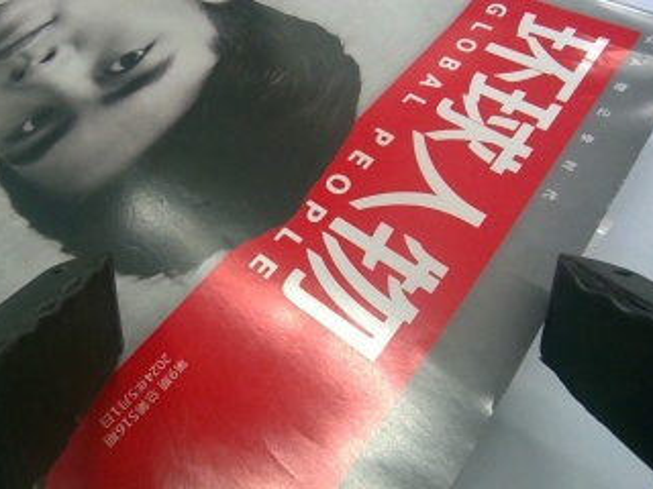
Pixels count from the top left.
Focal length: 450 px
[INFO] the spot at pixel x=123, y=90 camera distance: 0.13 meters.
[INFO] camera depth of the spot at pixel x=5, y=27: 0.15 meters.
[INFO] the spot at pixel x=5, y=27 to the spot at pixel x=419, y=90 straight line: 0.15 meters.
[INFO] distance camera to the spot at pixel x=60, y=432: 0.06 meters.
